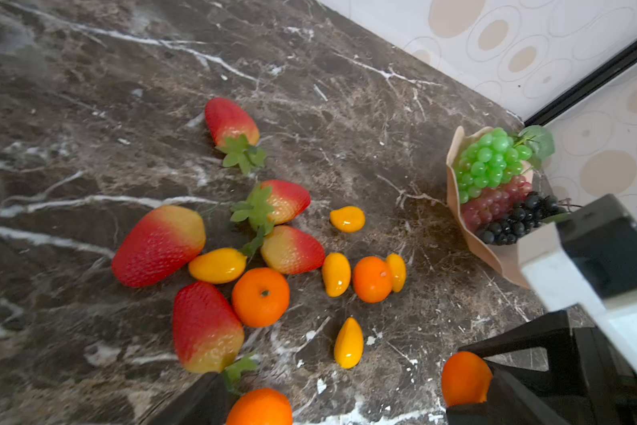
1. In this photo, which way should my eyes move to go from the largest strawberry at <164, 242> to the yellow mango at <349, 344>, right or left?
right
2. If the robot finishes with the tangerine at <261, 290> and moves on to the largest strawberry at <164, 242>, is its sideways motion in the image to the left or right?
left
